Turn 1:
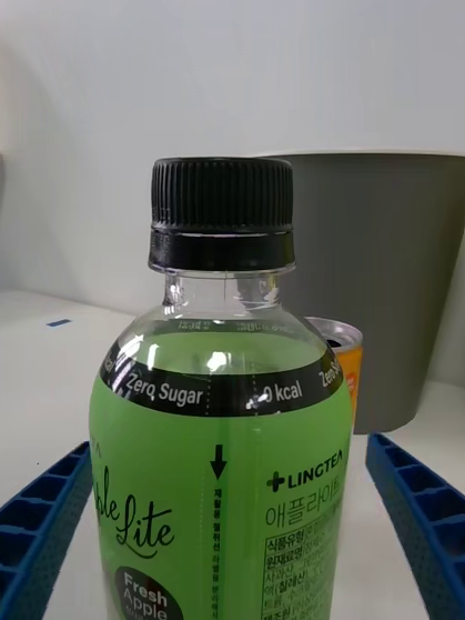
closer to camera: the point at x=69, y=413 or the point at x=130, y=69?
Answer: The point at x=69, y=413 is nearer the lens.
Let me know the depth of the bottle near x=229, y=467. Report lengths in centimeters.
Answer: Close to 9.3 centimetres.
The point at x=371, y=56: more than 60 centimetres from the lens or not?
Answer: no
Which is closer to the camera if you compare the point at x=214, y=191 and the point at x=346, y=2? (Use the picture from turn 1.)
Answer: Should be the point at x=214, y=191.
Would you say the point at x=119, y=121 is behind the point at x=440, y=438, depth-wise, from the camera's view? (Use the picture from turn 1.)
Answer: yes
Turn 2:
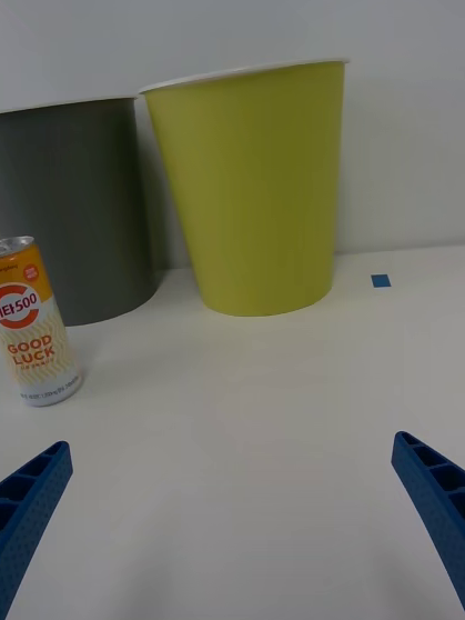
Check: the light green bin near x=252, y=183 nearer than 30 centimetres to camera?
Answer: no
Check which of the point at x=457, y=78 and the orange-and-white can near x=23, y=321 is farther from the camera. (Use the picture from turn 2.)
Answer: That would be the point at x=457, y=78.
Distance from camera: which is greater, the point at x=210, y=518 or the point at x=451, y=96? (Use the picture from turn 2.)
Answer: The point at x=451, y=96, I'd say.
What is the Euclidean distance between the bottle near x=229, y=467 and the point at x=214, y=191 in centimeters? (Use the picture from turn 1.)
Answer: I get 6.2 centimetres.
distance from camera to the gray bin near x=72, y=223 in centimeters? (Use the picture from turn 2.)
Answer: Looks like 45.3 centimetres.
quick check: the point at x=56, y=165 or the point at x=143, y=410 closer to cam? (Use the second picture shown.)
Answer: The point at x=143, y=410 is in front.
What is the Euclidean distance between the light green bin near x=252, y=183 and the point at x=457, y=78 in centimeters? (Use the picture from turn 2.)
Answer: Estimated: 30.2 centimetres.
